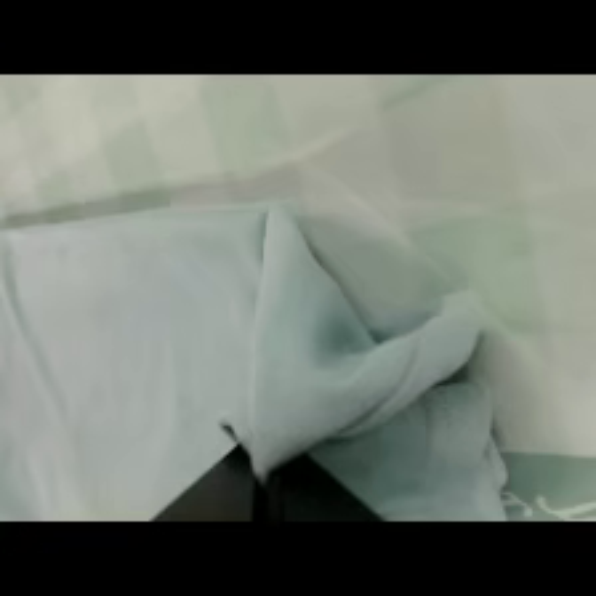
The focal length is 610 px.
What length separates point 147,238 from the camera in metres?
0.286

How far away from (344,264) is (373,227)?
0.020 m

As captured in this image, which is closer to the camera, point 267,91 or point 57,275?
point 267,91

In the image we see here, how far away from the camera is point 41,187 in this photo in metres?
0.355

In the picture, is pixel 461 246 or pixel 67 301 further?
pixel 67 301

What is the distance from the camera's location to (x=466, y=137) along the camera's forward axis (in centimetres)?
18.2

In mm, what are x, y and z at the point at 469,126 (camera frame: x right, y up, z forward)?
(62, 61, 180)

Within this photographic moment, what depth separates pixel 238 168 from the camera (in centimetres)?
24.7

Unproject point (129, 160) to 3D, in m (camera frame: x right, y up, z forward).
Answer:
(-0.062, 0.082, 0.293)

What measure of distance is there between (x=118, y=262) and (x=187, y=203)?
0.178 ft

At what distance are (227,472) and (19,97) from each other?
28.0cm

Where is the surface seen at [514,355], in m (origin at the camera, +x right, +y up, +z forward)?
(0.081, -0.008, 0.194)

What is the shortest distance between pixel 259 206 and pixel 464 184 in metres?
0.086

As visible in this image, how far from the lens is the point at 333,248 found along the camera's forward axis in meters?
0.228

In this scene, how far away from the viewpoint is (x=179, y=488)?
31.7 cm

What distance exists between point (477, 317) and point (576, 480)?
5.9 cm

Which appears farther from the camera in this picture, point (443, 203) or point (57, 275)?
point (57, 275)

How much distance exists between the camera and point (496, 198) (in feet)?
0.597

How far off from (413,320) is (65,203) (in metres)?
0.219

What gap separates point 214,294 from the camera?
0.875 feet

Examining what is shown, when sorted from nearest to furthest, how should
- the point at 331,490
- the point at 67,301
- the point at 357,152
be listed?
the point at 331,490 → the point at 357,152 → the point at 67,301

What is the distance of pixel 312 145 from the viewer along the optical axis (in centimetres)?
22.0

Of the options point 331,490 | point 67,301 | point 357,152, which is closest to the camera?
point 331,490
